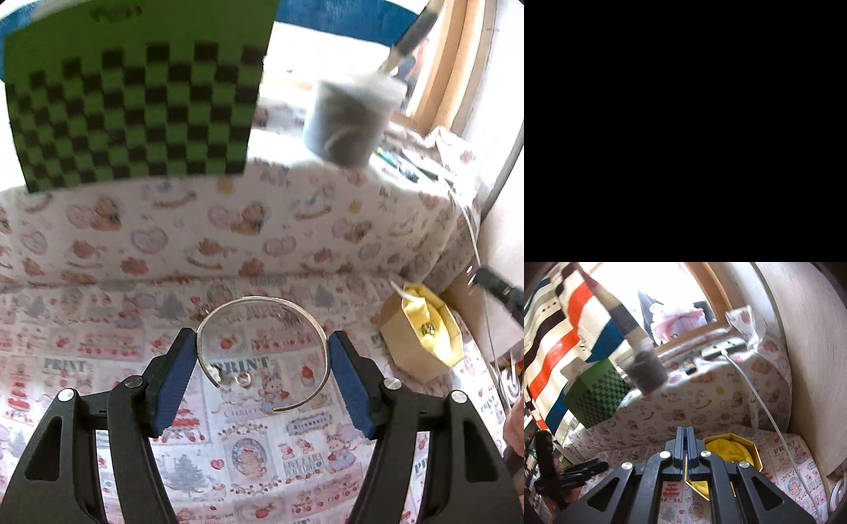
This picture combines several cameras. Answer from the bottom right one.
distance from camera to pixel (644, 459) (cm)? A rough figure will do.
Its depth is about 30 cm.

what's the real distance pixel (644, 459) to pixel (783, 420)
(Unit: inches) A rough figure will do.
Estimated: 15 in.

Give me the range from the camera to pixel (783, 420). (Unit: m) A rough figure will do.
Its depth is about 0.24 m.

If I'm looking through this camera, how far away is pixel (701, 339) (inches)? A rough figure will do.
Roughly 11 in.

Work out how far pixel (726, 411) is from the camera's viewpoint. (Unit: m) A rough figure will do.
The camera is 0.25 m from pixel (726, 411).

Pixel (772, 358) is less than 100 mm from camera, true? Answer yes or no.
No.

